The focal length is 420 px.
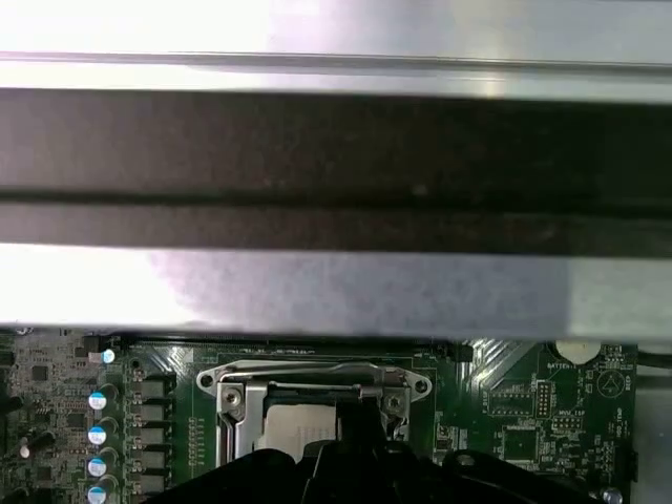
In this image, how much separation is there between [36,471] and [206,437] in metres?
0.078

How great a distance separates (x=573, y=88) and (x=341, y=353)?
0.551 ft

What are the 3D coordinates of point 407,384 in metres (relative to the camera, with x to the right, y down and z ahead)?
(0.032, 0.055, 0.180)

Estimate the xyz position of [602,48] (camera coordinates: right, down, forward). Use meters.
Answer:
(0.131, -0.101, 0.201)

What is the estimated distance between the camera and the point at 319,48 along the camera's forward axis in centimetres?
20.1

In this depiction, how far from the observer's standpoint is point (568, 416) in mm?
184

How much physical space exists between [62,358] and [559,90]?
0.859 feet

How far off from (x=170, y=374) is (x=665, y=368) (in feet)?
0.759

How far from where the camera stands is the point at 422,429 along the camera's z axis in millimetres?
183

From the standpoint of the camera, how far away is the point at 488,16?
0.656 feet

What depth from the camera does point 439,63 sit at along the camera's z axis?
20.1 centimetres

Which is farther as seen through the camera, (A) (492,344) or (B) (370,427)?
(A) (492,344)

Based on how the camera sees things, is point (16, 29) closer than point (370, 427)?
No

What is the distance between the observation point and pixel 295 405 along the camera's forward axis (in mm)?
175

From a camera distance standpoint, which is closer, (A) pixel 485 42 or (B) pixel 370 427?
(B) pixel 370 427

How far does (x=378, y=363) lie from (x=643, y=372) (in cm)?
13.1

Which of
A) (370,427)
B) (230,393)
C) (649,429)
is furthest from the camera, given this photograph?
(649,429)

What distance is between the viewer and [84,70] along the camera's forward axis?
0.660 ft

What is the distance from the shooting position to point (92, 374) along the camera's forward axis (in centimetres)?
18.3

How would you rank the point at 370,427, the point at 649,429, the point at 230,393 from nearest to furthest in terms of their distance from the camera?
the point at 370,427 → the point at 230,393 → the point at 649,429

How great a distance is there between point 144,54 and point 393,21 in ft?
0.400

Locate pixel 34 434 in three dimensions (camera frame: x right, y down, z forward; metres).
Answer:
(-0.133, 0.079, 0.183)

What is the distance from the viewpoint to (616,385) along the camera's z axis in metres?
0.183
